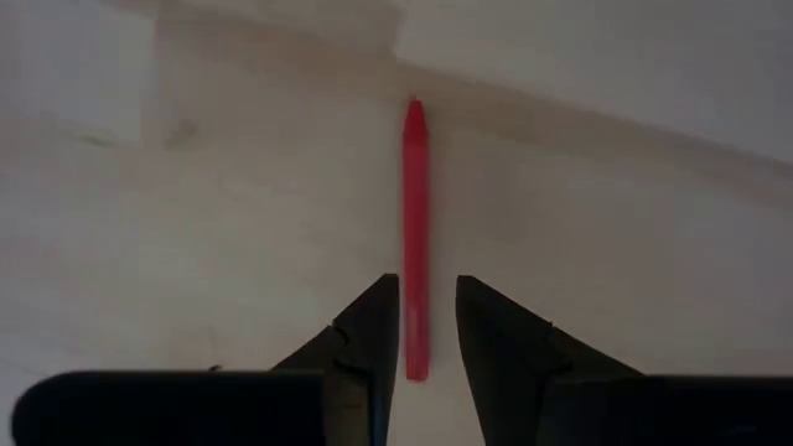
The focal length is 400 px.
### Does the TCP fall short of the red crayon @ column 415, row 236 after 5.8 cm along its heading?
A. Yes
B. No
B.

